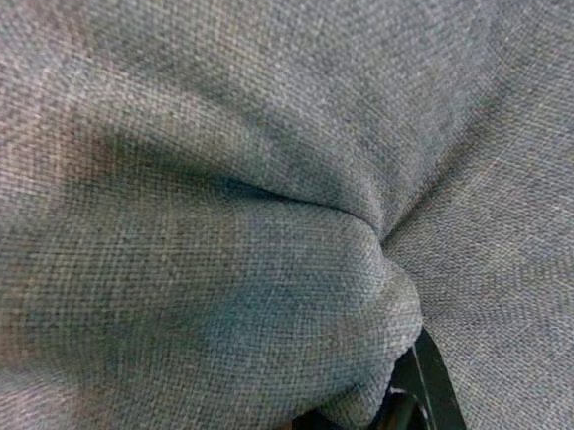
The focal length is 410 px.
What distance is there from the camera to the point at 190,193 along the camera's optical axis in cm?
6.1

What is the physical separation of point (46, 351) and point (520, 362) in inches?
3.45

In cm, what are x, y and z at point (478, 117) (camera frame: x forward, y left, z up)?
(7.5, -3.6, 1.8)

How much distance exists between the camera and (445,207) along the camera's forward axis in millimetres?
81

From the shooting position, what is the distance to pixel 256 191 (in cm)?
6.4

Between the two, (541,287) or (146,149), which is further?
(541,287)

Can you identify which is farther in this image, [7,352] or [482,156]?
[482,156]

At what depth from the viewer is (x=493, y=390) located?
0.083 meters

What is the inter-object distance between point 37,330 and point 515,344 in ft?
0.286

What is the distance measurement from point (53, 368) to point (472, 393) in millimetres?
78

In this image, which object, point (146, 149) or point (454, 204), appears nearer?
point (146, 149)

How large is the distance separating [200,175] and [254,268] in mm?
16

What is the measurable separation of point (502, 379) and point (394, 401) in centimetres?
3.3

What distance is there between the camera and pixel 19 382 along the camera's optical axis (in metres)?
0.060

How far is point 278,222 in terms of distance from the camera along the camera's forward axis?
6.1cm

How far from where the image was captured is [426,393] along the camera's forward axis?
6.2 cm

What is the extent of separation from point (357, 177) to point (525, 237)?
0.130 feet

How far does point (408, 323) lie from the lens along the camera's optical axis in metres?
0.063

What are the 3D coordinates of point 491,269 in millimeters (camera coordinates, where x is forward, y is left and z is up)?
(81, -42, -11)

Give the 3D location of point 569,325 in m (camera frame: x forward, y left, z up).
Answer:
(0.080, -0.058, -0.022)

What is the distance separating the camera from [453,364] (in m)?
0.084
